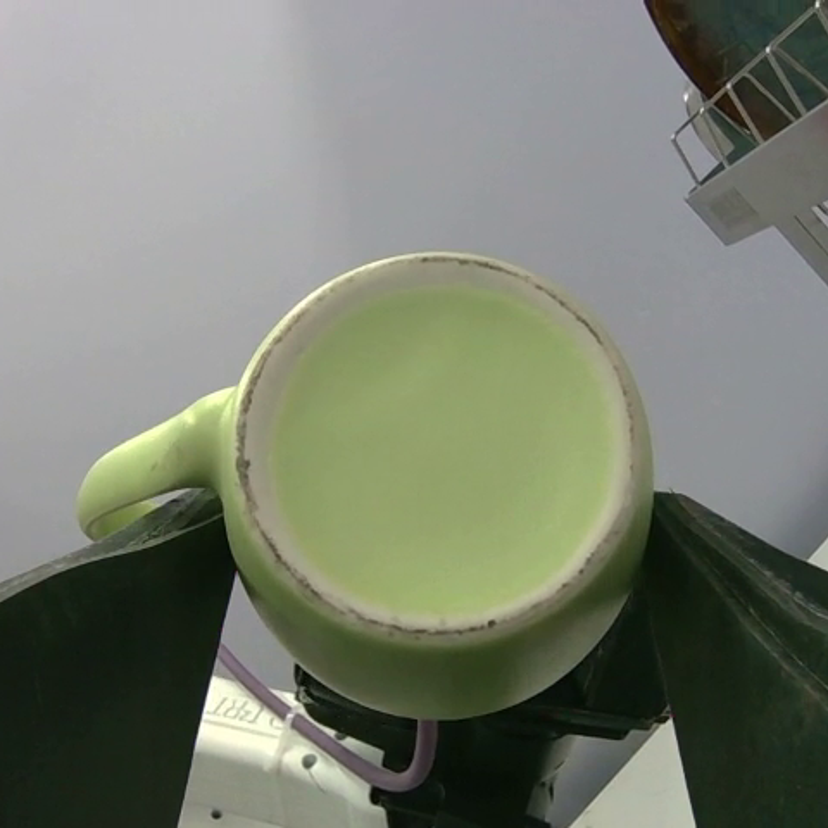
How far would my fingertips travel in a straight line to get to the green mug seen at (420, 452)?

approximately 4.8 cm

